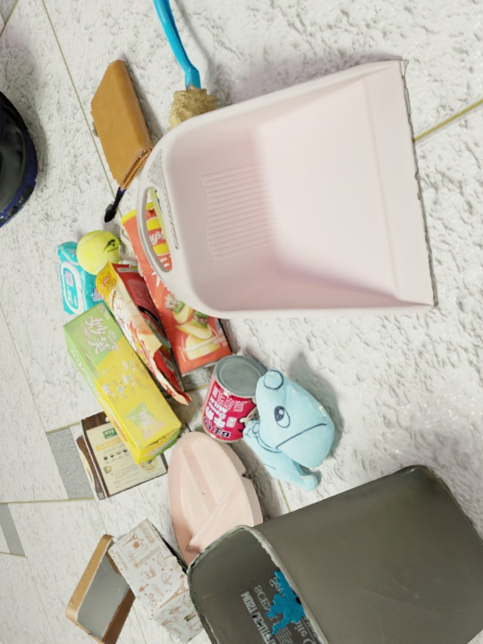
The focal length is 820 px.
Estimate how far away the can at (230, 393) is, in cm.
99.0
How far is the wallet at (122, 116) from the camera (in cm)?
106.2
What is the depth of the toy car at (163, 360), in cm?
116.4
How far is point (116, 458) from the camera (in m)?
1.240
